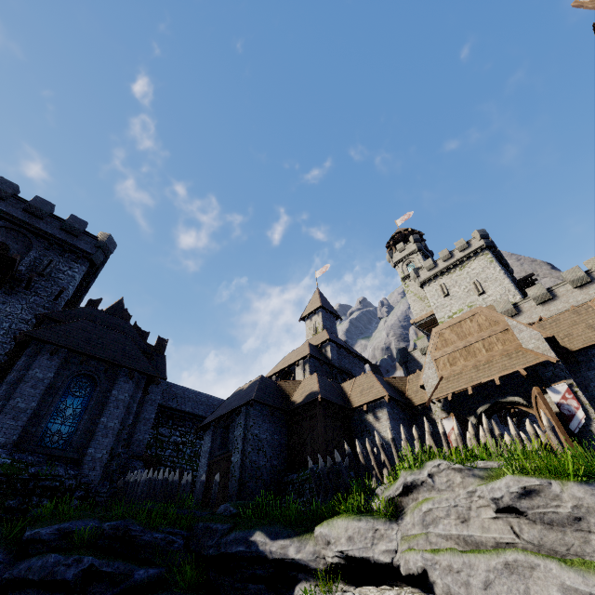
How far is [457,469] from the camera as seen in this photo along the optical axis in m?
8.06

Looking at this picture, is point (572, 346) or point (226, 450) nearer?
point (572, 346)

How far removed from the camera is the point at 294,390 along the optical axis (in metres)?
22.8

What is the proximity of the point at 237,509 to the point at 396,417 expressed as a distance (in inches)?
445

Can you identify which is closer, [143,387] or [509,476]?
[509,476]

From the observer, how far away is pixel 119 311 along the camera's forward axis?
35.5 metres

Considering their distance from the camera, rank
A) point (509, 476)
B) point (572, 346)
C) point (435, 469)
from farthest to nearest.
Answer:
point (572, 346) → point (435, 469) → point (509, 476)

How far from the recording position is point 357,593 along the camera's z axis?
7.79m

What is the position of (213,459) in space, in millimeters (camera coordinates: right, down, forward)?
(-5519, 10642, 19516)

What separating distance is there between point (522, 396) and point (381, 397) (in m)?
7.34

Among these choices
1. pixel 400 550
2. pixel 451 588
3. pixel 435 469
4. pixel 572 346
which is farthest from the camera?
pixel 572 346

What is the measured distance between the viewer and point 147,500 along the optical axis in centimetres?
1382

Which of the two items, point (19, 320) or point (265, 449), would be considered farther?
point (19, 320)

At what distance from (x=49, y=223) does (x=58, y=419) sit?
1777 centimetres

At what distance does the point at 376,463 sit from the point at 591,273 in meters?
28.5

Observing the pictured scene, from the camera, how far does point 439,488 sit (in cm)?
805

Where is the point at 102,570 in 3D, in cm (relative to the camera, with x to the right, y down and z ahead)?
(-592, 829, 904)

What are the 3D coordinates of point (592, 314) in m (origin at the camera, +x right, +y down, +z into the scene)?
(16.39, 0.95, 16.52)

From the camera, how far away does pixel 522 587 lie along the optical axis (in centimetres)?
558

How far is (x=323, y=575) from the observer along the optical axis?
841 cm

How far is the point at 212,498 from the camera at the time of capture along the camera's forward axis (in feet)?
46.8

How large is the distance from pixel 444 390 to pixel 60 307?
27084mm

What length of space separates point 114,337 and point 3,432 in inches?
292
